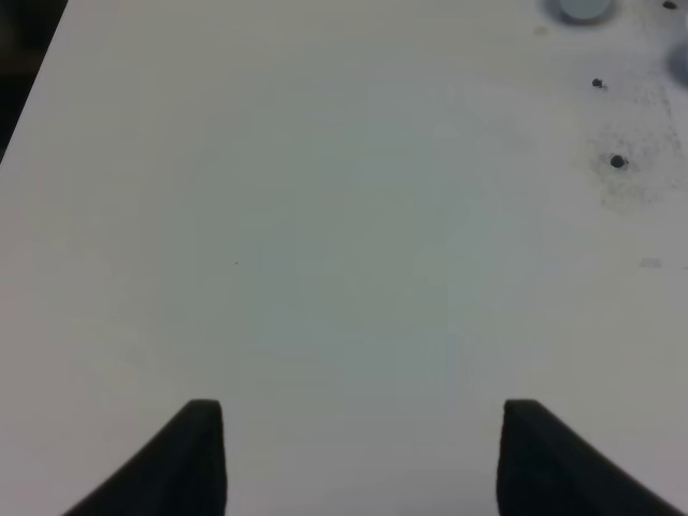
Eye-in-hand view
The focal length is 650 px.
Find the distance between the spot at pixel (227, 47) and the camera.
52.6 centimetres
Not the pixel distance, the real one: how far is the spot at pixel (254, 100) from the spot at pixel (386, 334)?
21.9 centimetres
Can you tell how far the spot at pixel (348, 131) is from the camera?
46.9 centimetres
What's the depth of the spot at pixel (254, 100) in this frame?
49.1 centimetres
30 centimetres — is the spot at pixel (535, 194) closer than that to the camera?
No
For the log: distance between the spot at pixel (490, 197) and the spot at pixel (348, 131)?
11.3 centimetres
How far is the spot at pixel (386, 334) from where the picture was taken?
37.9 centimetres
quick q: the spot at pixel (490, 197) farther from cam than the spot at pixel (374, 67)?
No
